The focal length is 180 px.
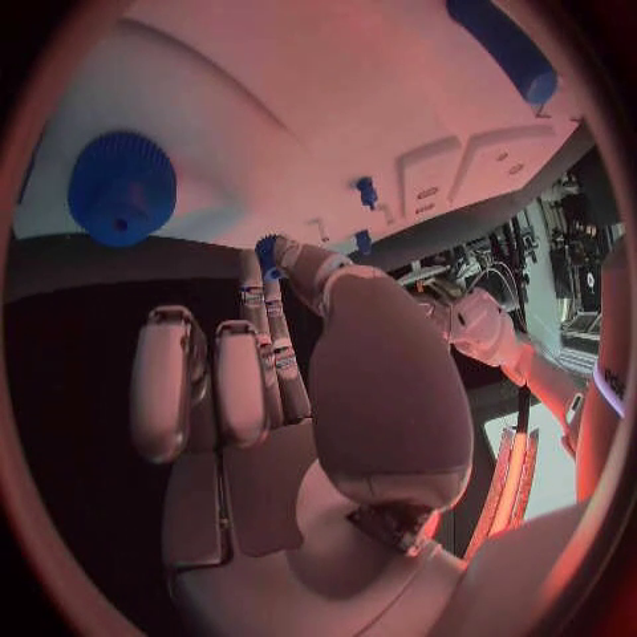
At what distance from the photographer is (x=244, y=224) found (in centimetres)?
13.9

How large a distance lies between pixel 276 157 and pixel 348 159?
0.160 ft

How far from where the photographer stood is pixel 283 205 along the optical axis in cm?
13.2

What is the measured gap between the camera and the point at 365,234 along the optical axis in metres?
0.219

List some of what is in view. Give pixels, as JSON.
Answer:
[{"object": "small blue gear", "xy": [270, 251]}]

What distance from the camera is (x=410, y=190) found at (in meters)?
0.135

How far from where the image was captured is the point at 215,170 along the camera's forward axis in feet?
0.257

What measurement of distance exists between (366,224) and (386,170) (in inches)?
3.65

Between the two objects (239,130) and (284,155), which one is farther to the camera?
(284,155)

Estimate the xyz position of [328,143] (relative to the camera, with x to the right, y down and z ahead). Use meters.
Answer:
(0.009, -0.082, 0.085)

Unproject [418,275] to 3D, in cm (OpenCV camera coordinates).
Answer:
(87.6, -29.2, 131.8)

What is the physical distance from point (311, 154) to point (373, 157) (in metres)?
0.046

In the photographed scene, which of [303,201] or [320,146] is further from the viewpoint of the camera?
[303,201]

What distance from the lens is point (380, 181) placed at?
0.419 feet

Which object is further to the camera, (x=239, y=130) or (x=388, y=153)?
(x=388, y=153)

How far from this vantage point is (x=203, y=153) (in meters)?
0.065

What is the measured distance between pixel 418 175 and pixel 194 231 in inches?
7.42

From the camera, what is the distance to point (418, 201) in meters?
0.155
